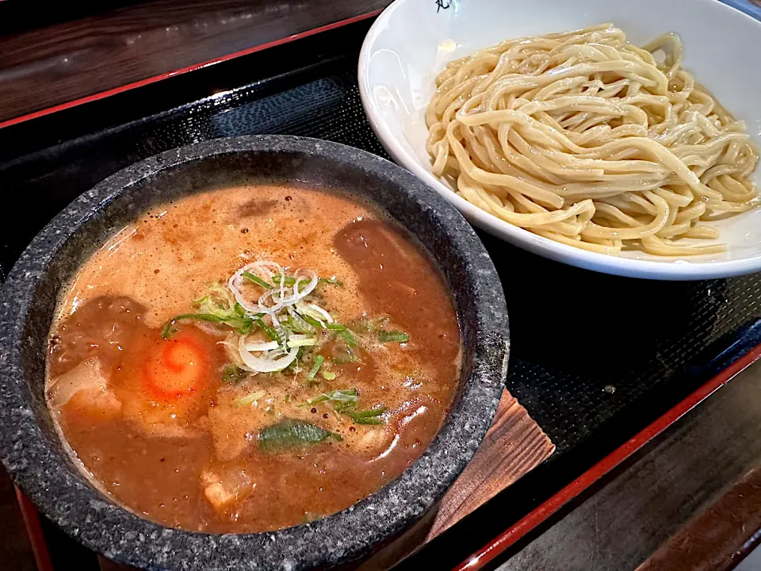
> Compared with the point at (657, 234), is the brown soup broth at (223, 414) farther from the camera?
No
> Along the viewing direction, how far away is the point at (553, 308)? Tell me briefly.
It's roughly 360mm from the lens.
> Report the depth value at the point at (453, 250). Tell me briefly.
Roughly 301mm from the viewpoint.
